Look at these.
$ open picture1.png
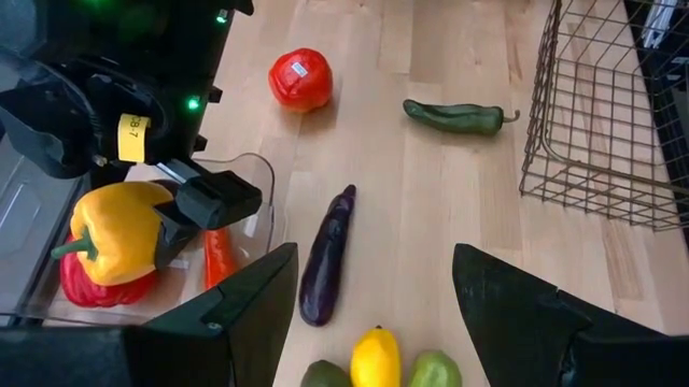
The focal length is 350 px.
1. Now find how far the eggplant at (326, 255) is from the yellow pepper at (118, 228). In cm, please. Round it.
19
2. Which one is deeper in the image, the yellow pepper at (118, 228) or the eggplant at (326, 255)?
eggplant
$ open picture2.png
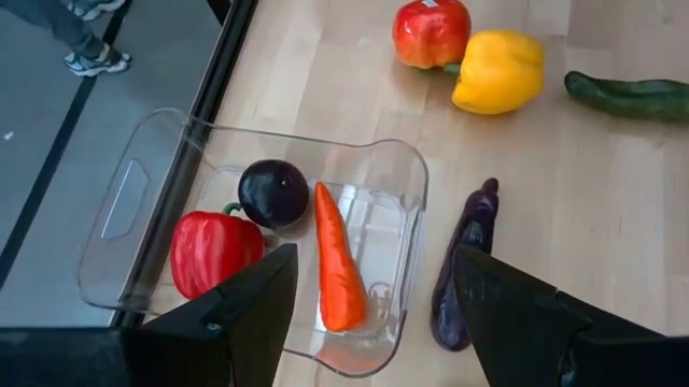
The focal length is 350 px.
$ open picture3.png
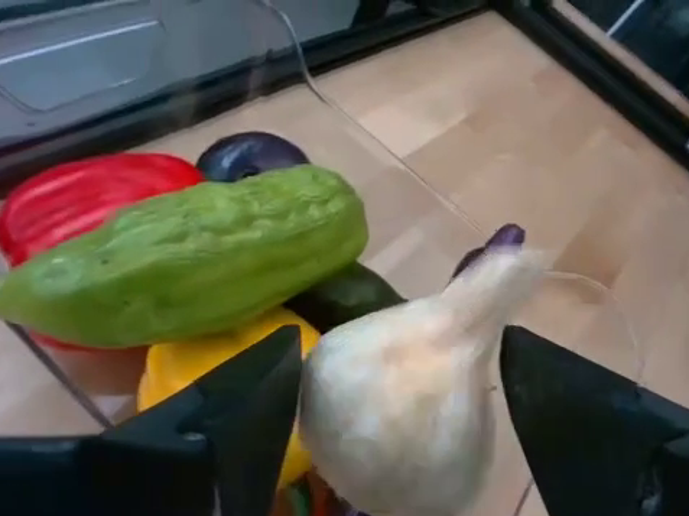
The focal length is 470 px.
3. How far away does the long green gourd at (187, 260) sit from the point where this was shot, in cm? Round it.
13
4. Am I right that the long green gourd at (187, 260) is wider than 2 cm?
Yes.
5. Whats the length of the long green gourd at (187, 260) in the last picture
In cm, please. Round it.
12
